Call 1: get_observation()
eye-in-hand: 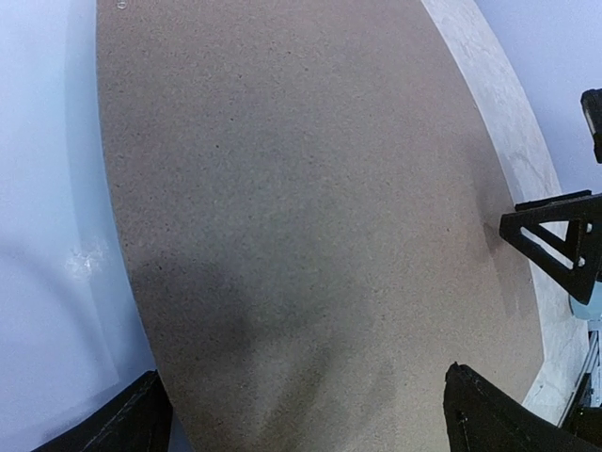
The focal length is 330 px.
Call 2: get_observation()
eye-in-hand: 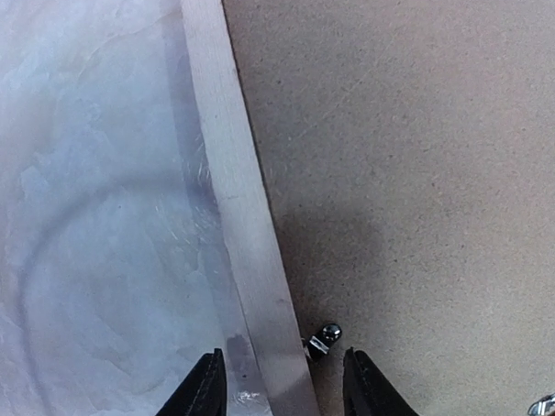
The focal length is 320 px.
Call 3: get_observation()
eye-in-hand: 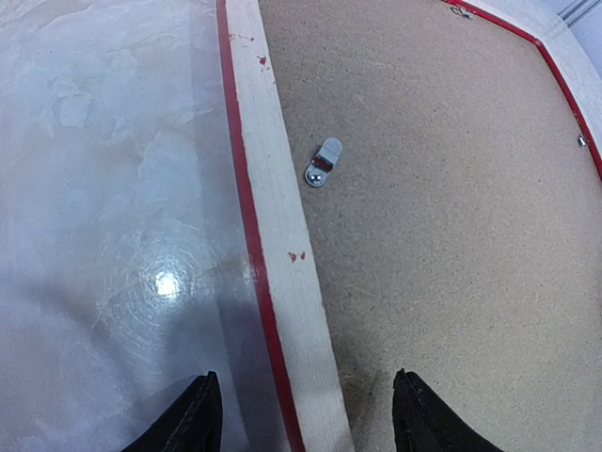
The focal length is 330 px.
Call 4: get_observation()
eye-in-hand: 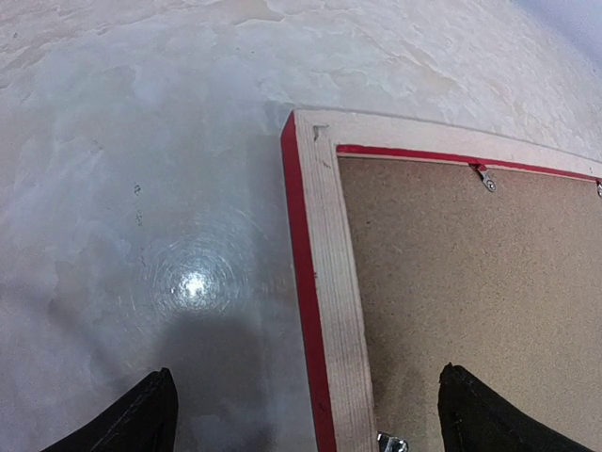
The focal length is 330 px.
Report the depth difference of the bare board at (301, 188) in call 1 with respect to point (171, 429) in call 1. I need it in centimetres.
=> 5
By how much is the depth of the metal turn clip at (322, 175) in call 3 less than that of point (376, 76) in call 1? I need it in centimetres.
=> 8
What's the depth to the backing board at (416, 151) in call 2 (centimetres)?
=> 11
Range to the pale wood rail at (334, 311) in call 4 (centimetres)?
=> 10
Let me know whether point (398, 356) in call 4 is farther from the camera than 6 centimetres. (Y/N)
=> Y
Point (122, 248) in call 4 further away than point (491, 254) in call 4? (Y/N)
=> N
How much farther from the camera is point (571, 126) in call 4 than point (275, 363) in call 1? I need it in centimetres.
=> 12
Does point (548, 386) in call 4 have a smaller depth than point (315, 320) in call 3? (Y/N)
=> N
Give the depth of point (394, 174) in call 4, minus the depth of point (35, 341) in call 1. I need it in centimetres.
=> 5
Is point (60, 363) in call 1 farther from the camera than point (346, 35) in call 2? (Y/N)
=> N
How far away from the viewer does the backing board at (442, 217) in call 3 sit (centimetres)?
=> 13
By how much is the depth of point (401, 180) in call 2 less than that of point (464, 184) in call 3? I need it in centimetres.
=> 4
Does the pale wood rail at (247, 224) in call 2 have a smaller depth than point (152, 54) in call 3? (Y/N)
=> Y
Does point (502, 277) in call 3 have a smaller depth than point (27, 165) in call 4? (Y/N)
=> N
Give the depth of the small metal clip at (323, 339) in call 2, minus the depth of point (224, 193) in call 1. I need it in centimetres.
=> -2
